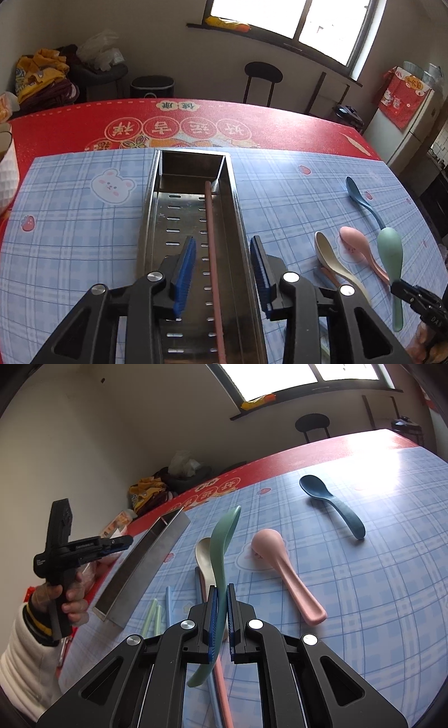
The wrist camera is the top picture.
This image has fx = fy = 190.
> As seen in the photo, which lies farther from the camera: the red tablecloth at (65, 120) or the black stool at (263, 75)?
The black stool
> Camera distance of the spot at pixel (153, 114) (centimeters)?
36.7 centimeters
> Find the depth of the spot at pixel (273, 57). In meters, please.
1.051 meters
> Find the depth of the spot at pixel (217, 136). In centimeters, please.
35.6 centimeters
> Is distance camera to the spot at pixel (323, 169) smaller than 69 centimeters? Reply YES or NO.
YES
